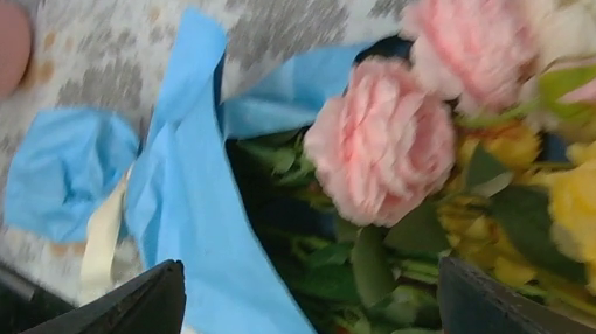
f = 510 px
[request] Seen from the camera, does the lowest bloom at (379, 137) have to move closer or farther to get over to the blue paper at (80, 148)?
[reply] Farther
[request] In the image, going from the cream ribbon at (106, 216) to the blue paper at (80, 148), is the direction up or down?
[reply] Up
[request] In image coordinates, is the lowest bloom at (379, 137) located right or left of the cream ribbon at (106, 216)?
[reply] Right
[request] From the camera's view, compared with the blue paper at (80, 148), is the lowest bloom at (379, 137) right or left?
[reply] Right
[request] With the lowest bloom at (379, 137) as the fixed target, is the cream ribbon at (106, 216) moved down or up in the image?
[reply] Up
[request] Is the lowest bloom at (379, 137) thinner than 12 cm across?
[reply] Yes
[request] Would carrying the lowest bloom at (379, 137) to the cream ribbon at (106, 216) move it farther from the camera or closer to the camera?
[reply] Farther
